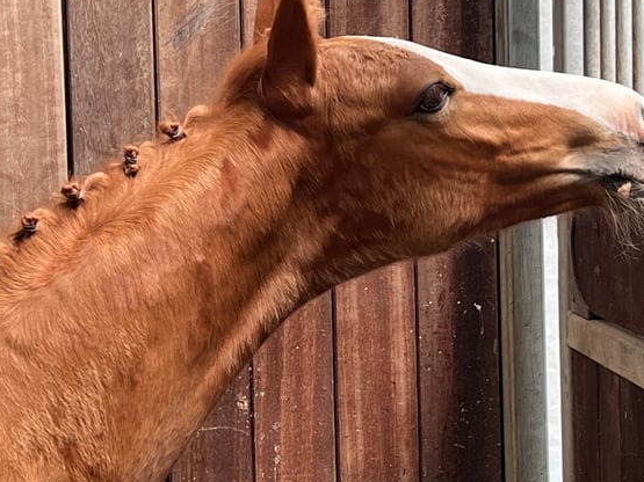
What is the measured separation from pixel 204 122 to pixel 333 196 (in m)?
0.21

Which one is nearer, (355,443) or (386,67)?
(386,67)

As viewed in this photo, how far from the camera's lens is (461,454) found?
2406mm

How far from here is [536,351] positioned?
7.53 ft

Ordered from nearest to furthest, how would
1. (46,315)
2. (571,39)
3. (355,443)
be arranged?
(46,315), (571,39), (355,443)

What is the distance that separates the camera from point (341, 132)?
1441 millimetres

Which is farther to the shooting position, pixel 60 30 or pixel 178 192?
pixel 60 30

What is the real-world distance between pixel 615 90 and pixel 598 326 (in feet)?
1.84

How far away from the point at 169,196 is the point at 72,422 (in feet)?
1.02

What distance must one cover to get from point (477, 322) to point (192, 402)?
3.61 ft

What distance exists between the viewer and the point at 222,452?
228 cm

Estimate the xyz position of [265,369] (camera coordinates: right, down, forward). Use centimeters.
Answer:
(-12, 28, 228)

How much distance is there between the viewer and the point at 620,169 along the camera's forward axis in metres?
1.49

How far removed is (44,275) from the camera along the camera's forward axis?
1344mm

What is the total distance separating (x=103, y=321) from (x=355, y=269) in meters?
0.39

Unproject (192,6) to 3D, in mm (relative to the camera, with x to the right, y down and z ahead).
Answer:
(-273, -493, 2180)

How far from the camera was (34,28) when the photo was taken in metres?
2.14

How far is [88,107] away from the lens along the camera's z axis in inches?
85.5

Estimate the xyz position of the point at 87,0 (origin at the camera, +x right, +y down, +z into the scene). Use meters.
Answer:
(-0.48, -0.50, 2.15)

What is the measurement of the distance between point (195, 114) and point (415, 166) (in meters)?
0.33

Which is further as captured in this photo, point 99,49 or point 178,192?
point 99,49

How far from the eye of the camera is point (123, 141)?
220 cm

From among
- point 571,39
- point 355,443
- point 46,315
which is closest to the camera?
point 46,315
